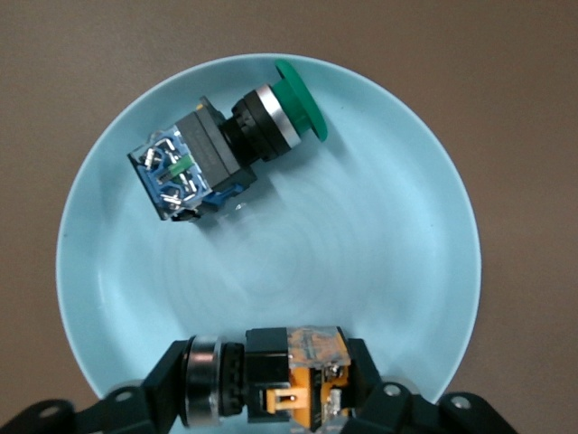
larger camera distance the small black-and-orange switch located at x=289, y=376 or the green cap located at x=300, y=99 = green cap
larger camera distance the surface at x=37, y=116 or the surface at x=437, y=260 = surface at x=37, y=116
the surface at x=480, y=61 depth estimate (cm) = 16
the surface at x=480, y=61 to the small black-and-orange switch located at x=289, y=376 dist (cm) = 16
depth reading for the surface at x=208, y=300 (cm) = 17
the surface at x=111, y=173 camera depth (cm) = 17
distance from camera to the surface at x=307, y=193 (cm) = 16
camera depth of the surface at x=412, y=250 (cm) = 16
